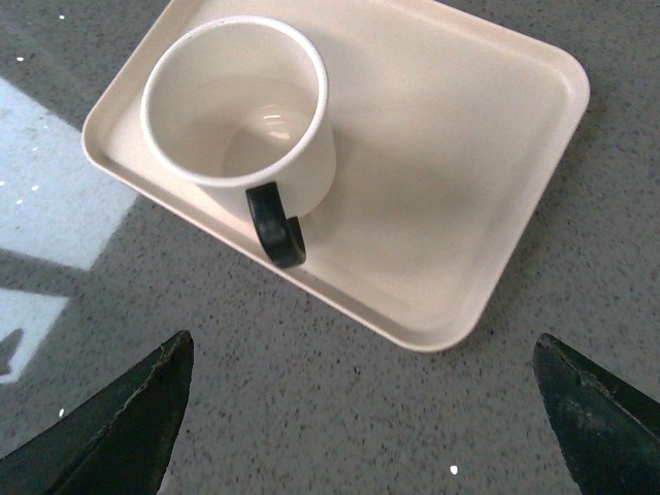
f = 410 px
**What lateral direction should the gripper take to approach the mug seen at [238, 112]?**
left

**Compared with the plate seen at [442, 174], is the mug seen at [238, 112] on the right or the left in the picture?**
left

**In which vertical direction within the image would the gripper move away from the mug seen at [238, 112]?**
down

